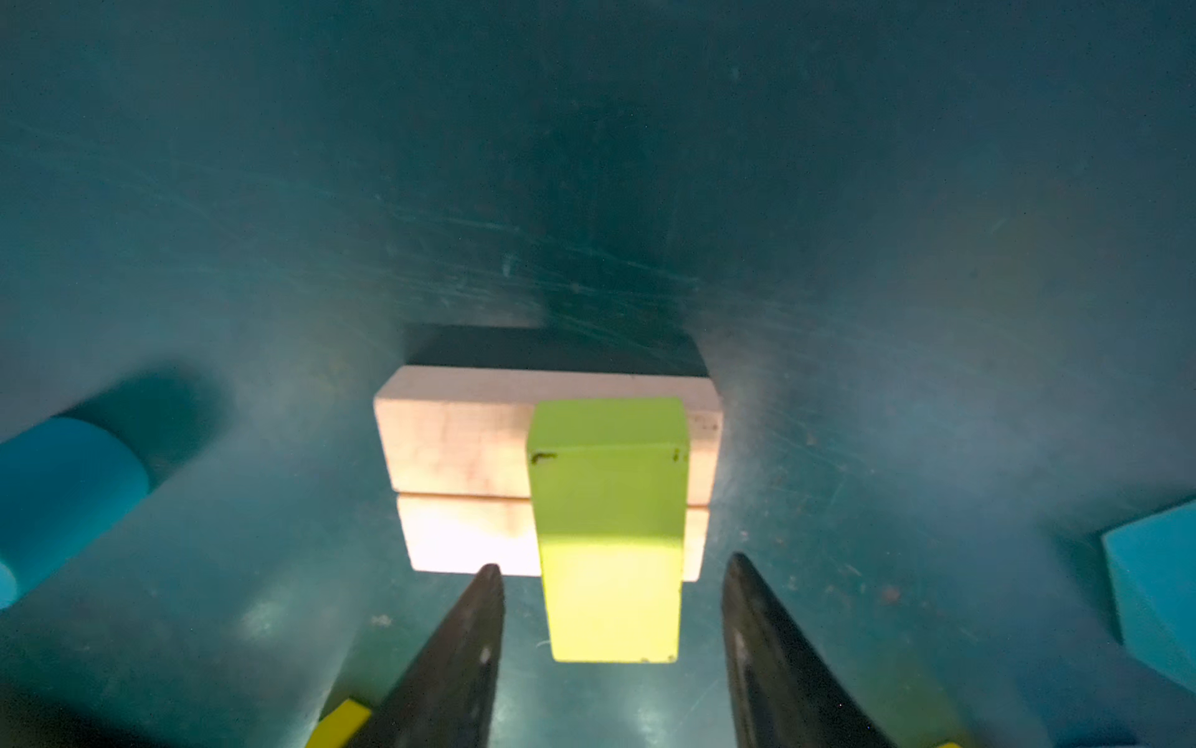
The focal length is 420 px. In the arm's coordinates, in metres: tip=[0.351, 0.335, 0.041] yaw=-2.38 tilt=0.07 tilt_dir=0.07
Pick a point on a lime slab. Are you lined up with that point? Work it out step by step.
Lime slab: at (608, 506)
Where the gripper would land: (598, 582)
Gap right in the image ≈ 0.001 m
Gap up in the image ≈ 0.026 m
Image right, in the arm's axes = (cos(yaw), sin(yaw)) = (cos(-2.38), sin(-2.38)) = (-0.724, -0.690)
Image up, in the arm's axes = (-sin(yaw), cos(yaw)) = (0.690, -0.724)
Move = gap right * image right + gap up * image up = 0.001 * (-0.724, -0.690) + 0.026 * (0.690, -0.724) = (0.017, -0.020) m
Target = tip + move = (0.351, 0.335) + (0.017, -0.020) = (0.368, 0.315) m
Length of the move = sqrt(0.017^2 + (-0.020)^2) = 0.026 m
Lined up (within 0.02 m)? 0.026 >= 0.02, so no
